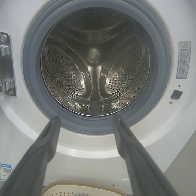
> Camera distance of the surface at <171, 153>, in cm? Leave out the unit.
41.0
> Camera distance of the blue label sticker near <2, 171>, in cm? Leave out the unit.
42.5
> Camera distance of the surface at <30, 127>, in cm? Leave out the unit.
36.0
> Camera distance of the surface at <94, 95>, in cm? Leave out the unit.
70.4
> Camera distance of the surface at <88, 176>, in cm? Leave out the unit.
44.8
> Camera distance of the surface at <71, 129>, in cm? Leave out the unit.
37.3
